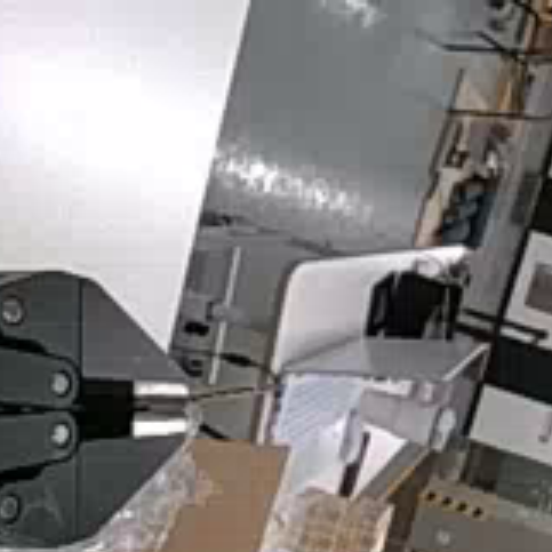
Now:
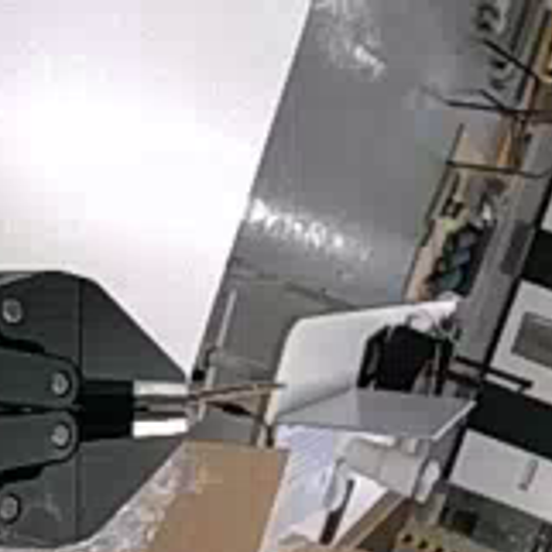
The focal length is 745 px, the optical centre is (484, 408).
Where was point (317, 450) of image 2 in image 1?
[327, 402]
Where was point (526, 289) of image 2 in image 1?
[536, 239]
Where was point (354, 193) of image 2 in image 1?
[355, 146]
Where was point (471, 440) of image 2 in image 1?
[488, 395]
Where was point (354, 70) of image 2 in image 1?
[346, 15]
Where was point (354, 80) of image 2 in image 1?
[347, 26]
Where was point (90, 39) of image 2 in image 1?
out of view
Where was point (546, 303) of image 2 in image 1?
out of view
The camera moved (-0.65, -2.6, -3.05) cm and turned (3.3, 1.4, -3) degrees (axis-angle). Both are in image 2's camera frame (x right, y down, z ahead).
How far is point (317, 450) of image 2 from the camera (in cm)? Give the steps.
In image 1: (327, 402)
Lens distortion: small
Corrected for the turn = (327, 402) rotated by (-3.3, -1.4, 3) degrees = (307, 436)
Parallax in y = 436 − 450 = -14 px
Pixels from centre = 436 − 408 = 28 px
Depth = (focal length × move down − pixels from centre × move ahead) / parallax = (745 × (-2.6) − 28 × (-3.05)) / (-14) = (-1937 − (-85.4)) / (-14) = -1851.6 / (-14) = 132.3 cm
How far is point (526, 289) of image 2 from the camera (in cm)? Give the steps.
In image 1: (536, 239)
Lens distortion: small
Corrected for the turn = (536, 239) rotated by (-3.3, -1.4, 3) degrees = (525, 286)
Parallax in y = 286 − 289 = -3 px, too small to triangulate
Estimated depth ≈ 1098.8 cm
